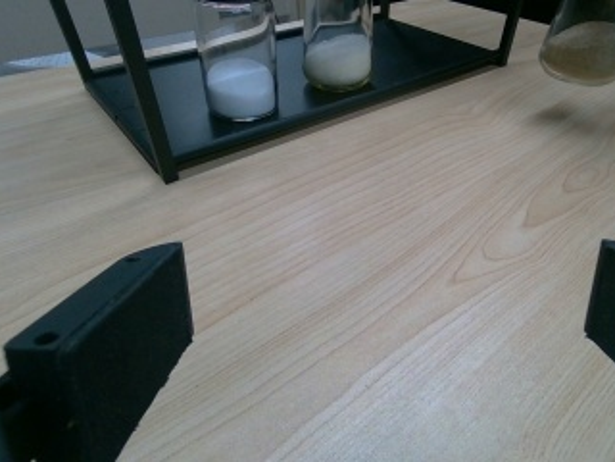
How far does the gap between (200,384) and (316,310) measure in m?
0.06

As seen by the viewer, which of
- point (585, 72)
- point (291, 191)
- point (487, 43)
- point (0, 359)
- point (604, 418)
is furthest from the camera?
point (487, 43)

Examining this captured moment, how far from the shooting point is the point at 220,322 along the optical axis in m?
0.21

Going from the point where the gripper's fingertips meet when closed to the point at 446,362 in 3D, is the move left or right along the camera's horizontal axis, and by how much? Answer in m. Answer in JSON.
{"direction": "right", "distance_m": 0.043}

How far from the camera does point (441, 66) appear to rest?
0.44 meters

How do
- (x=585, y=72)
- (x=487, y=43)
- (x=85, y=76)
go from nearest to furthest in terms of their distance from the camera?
(x=585, y=72) → (x=85, y=76) → (x=487, y=43)

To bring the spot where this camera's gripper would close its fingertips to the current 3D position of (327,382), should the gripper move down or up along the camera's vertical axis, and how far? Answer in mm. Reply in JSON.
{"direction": "down", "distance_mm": 57}

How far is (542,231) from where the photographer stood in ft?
0.81

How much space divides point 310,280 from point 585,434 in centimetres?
14.0

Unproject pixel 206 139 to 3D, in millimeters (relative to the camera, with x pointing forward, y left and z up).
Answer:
(330, 77, 70)

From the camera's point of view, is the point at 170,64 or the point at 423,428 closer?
the point at 423,428

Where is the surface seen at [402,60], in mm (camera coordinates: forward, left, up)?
(456, -106, 189)

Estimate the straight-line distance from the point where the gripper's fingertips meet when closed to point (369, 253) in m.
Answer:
0.13

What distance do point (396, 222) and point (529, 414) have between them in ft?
0.43

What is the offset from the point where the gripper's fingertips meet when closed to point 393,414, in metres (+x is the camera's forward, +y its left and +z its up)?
(0.053, -0.015, -0.066)

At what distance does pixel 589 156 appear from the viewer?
1.030ft

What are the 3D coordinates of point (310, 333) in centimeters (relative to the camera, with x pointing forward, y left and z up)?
(19.8, -0.2, -4.9)

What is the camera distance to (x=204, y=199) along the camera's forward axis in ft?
0.94

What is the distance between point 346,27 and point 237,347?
291 mm

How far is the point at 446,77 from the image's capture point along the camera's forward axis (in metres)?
0.44

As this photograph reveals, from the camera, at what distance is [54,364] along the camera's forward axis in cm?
6.2

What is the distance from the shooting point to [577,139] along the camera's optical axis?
0.34 meters

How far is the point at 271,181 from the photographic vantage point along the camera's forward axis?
0.30 m

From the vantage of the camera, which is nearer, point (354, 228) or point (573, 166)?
point (354, 228)

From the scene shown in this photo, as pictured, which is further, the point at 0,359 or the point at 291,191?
the point at 291,191

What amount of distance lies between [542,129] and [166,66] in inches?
14.83

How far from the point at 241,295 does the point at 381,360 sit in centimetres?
7.9
